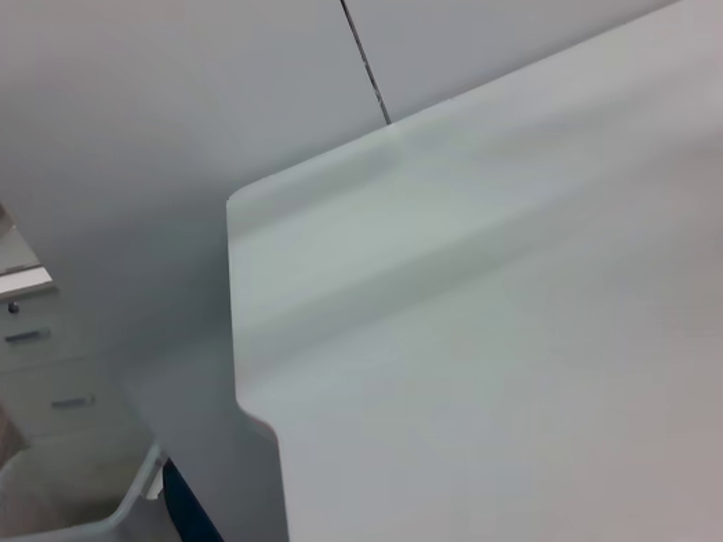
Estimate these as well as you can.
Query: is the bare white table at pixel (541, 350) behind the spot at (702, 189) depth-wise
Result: No
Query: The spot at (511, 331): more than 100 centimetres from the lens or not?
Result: No
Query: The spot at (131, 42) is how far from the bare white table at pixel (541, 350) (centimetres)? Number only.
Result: 53.1
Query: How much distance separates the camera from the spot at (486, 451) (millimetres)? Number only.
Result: 413
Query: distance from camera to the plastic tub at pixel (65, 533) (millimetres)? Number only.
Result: 1514
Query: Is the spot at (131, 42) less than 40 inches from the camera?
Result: Yes
